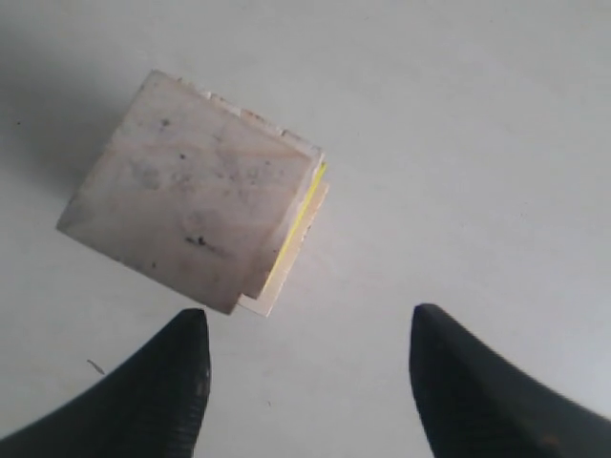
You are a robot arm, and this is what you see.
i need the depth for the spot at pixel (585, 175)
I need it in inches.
14.3 inches

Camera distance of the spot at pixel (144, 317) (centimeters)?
31.8 centimeters

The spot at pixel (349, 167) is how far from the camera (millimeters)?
342 millimeters

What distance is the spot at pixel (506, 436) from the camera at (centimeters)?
6.8 centimeters

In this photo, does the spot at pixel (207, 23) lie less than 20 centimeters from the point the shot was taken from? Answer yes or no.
no

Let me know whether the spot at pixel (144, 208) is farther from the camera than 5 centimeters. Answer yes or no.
yes

